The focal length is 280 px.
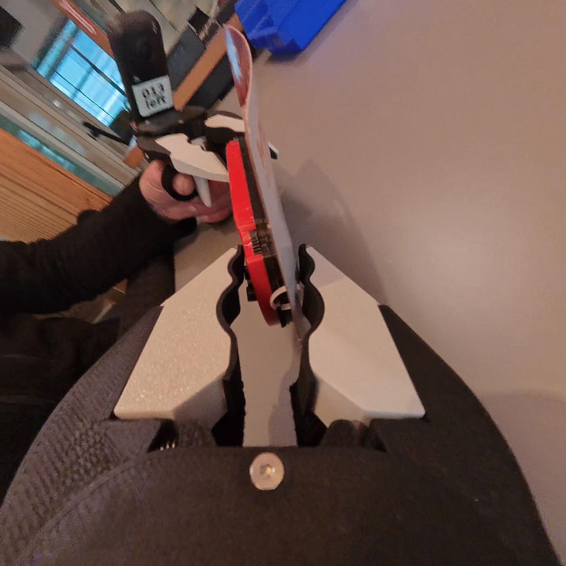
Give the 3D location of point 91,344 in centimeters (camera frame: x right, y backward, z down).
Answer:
(-25.9, -37.4, 8.3)

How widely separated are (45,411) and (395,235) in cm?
36.0

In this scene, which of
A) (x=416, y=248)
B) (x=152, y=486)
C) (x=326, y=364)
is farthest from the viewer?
(x=416, y=248)

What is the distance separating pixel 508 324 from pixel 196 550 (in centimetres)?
13.8

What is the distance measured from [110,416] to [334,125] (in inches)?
12.42

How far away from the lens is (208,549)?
4.2cm

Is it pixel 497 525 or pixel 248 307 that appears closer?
pixel 497 525

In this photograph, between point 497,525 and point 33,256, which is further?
point 33,256

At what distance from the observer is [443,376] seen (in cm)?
7.3

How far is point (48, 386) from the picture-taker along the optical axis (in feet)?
0.969

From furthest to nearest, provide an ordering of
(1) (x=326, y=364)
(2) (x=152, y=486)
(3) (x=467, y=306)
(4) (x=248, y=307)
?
(4) (x=248, y=307), (3) (x=467, y=306), (1) (x=326, y=364), (2) (x=152, y=486)

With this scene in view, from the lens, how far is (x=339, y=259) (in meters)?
0.204

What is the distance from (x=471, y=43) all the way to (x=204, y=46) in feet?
2.171

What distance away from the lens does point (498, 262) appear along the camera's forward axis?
5.44 inches

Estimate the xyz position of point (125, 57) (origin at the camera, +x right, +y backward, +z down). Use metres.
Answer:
(-0.140, -0.240, -0.200)

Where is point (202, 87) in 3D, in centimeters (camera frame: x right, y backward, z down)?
(-20.3, -69.3, -49.5)

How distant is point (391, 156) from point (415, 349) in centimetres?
18.5

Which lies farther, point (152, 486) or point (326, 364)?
point (326, 364)

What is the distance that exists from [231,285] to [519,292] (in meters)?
0.124

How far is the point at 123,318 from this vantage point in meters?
0.373

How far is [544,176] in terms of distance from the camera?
142mm

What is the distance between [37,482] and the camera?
0.165 feet

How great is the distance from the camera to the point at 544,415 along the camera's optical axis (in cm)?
10.7
